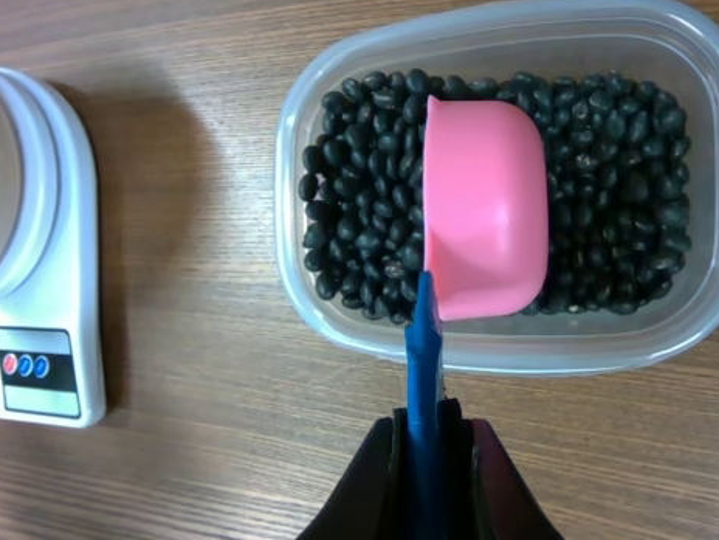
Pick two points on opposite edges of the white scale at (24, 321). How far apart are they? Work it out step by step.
True span ≈ 21.2 cm
Opposite edges: (25, 75), (25, 421)
Span in pixels = 421 - 75 = 346 px
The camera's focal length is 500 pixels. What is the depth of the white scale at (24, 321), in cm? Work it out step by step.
Depth = focal length × true span / span in pixels = 500 × 21.2 / 346 = 30.6 cm
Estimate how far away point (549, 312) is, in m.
0.20
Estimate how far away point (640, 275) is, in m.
0.18
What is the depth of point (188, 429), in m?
0.29
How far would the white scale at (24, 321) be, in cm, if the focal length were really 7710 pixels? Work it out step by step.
Depth = focal length × true span / span in pixels = 7710 × 21.2 / 346 = 472.4 cm
